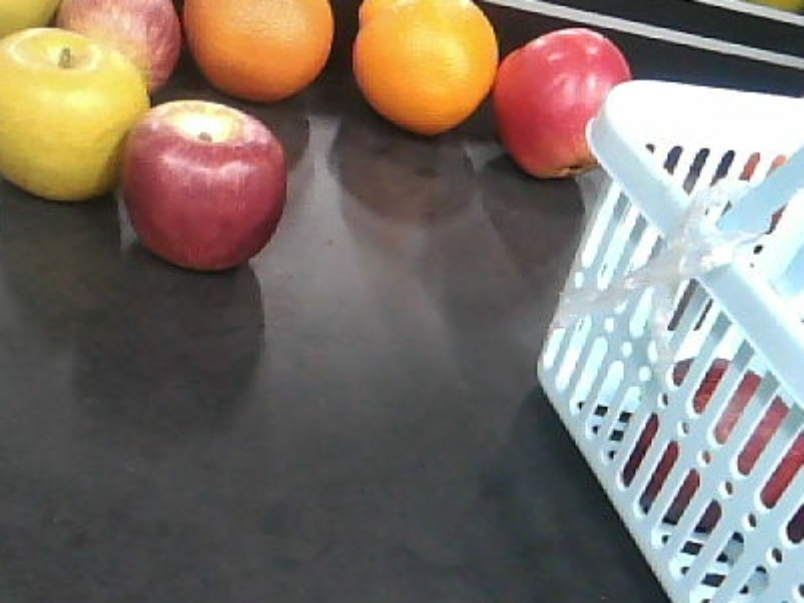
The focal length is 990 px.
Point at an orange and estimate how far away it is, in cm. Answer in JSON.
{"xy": [259, 45], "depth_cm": 61.1}
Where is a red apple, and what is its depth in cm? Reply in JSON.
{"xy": [205, 171], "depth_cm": 46.6}
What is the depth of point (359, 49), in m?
0.656
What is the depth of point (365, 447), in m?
0.453
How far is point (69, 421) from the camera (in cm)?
41.1
